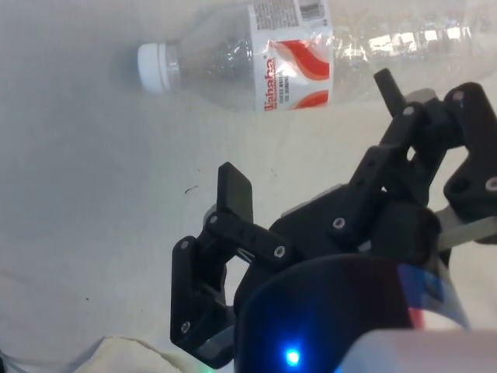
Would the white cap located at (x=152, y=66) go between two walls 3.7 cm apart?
yes
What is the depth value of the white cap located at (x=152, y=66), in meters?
0.300 m
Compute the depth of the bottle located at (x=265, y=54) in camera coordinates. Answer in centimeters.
28.3 cm
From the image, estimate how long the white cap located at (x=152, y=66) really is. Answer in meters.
0.031 m
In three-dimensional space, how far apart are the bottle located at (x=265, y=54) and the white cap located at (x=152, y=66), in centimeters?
7.3 cm
